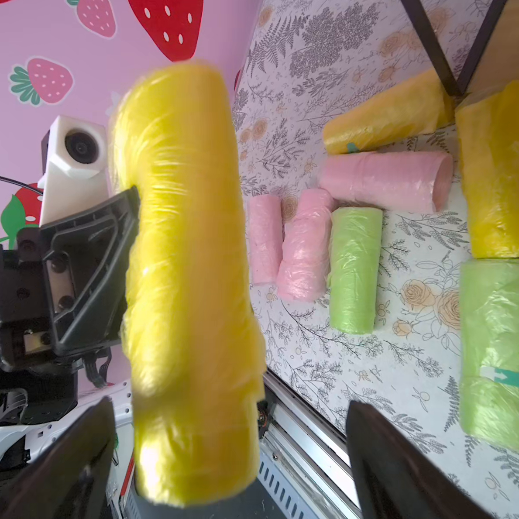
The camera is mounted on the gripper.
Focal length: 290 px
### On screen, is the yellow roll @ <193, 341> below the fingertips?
no

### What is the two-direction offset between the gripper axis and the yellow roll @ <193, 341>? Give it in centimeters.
1 cm left and 2 cm up

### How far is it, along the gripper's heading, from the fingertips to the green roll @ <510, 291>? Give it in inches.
approx. 5 in

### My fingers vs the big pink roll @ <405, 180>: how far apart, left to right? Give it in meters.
0.18 m right

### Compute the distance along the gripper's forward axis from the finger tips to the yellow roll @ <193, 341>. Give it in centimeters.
approx. 1 cm

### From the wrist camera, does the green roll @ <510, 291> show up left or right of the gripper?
right

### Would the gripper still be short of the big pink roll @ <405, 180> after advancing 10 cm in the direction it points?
yes

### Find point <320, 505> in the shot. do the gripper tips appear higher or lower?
higher

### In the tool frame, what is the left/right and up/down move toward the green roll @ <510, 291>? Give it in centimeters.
23 cm right and 4 cm down

